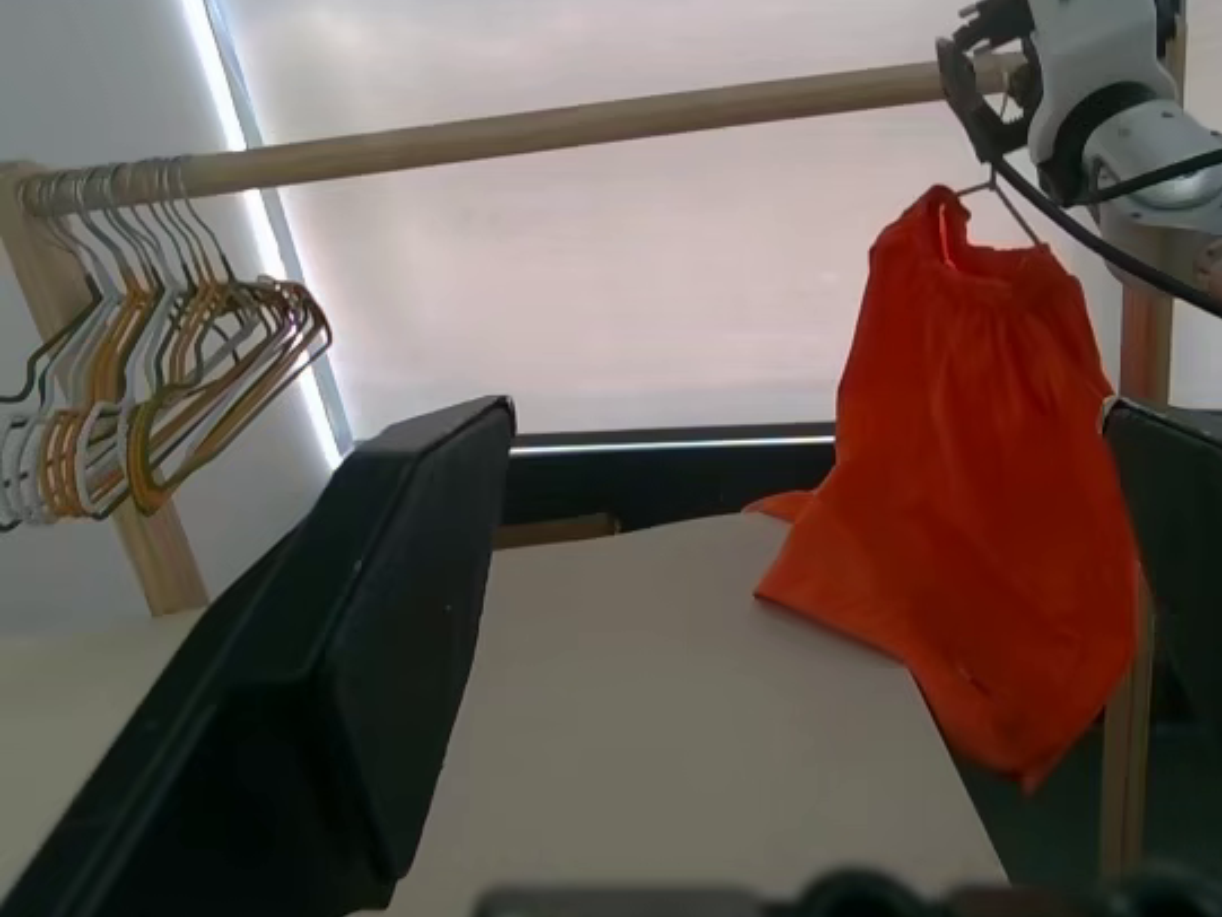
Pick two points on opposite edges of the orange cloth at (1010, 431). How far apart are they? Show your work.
Real size ≈ 25.9 cm
Edge pixels: (900, 661), (1080, 289)
Size in the image = sqrt((1080 - 900)^2 + (661 - 289)^2) = 413 px
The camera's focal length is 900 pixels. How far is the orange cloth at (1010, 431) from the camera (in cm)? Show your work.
Depth = focal length * real size / size in the image = 900 * 25.9 / 413 = 56.4 cm
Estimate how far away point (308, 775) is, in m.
0.064
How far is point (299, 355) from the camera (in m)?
0.760
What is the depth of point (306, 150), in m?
0.622
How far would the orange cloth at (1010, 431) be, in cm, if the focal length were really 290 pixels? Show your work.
Depth = focal length * real size / size in the image = 290 * 25.9 / 413 = 18.2 cm
